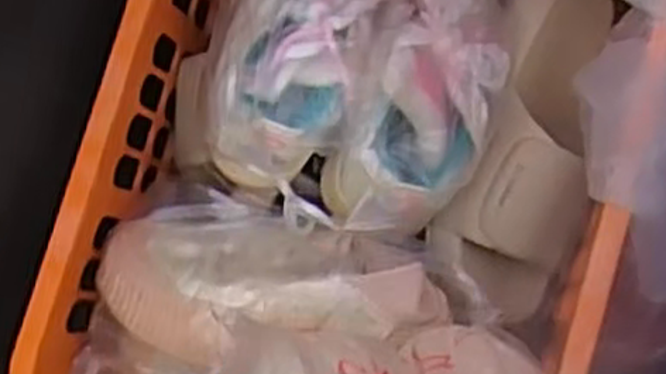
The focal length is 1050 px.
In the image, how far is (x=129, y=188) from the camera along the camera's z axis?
799 millimetres

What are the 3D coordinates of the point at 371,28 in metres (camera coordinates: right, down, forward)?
(0.026, -0.105, 0.696)

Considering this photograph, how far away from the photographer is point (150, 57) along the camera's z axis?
76.3cm

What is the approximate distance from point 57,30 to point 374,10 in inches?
8.39

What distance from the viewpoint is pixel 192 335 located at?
0.707 m

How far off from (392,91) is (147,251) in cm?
21.3

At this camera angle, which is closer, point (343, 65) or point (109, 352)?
point (343, 65)

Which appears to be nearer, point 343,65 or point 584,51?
point 343,65

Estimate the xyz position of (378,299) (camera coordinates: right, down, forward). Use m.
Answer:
(0.031, 0.076, 0.712)

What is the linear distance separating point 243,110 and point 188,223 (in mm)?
119

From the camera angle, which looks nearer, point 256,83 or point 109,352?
point 256,83

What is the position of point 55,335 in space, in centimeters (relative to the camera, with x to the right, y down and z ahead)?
(-19.5, 10.4, 73.9)

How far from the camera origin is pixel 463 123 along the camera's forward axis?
0.699 metres

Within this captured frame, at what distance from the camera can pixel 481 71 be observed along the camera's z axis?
70.6cm

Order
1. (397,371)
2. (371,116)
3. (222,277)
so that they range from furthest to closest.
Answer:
(222,277) > (371,116) > (397,371)

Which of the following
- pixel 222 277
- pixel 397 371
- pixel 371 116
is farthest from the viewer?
pixel 222 277

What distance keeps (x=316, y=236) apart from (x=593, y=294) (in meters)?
0.188

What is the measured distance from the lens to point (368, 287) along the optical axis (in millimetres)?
716

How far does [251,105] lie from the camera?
67.1 centimetres

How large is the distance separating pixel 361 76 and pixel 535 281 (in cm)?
22.0

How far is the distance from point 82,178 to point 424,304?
25.3cm

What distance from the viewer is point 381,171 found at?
0.694 meters

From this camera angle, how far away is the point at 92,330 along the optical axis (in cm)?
76.3
